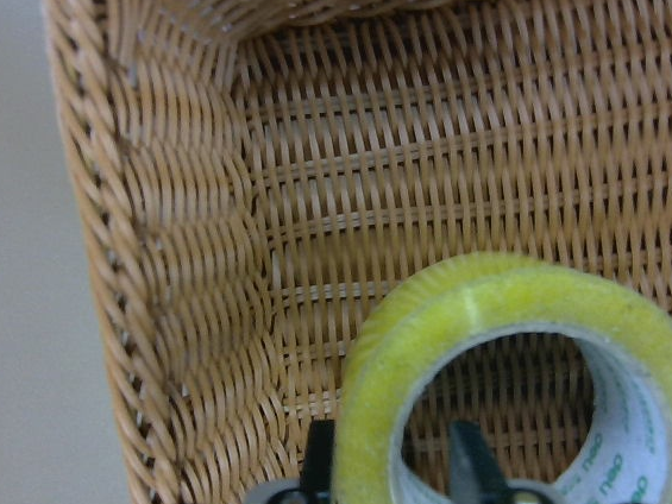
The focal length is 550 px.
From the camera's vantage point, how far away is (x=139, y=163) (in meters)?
0.157

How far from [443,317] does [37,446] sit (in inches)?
7.57

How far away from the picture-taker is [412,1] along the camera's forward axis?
7.62 inches

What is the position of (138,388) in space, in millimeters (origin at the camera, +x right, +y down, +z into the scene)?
(-57, 39, 160)

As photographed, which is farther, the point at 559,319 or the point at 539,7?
the point at 539,7

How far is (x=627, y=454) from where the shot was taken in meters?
0.180

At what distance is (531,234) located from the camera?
203 millimetres

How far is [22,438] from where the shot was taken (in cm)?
24.0

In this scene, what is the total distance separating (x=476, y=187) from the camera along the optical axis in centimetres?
20.4

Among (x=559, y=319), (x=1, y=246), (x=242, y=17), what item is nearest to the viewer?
(x=559, y=319)

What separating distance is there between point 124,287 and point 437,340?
88 millimetres

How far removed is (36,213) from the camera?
231 millimetres

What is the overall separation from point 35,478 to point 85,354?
0.061 m

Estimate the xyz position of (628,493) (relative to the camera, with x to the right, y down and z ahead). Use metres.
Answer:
(0.095, 0.079, 0.175)

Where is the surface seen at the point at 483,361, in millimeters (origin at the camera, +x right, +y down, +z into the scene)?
(56, 42, 208)

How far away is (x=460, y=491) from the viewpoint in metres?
0.141

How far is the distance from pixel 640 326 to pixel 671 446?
0.126 ft

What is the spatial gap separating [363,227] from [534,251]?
0.212 feet

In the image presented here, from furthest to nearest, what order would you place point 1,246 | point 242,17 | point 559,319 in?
1. point 1,246
2. point 242,17
3. point 559,319

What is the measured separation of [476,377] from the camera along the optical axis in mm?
209

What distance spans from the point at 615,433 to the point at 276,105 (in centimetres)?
16.8

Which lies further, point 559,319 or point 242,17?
point 242,17
